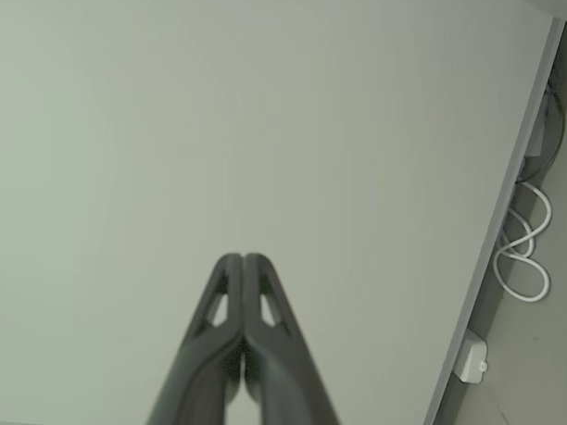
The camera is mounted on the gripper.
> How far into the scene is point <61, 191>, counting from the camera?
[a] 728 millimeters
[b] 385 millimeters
a
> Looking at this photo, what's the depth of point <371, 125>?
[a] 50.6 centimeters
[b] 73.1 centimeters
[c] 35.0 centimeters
b
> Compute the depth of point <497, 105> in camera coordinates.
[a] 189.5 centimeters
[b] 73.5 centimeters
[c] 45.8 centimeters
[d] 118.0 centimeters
b
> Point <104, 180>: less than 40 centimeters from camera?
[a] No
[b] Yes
a
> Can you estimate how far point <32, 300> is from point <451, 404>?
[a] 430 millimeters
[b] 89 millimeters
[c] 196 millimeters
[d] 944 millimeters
d
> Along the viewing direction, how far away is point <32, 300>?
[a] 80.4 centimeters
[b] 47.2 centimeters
a
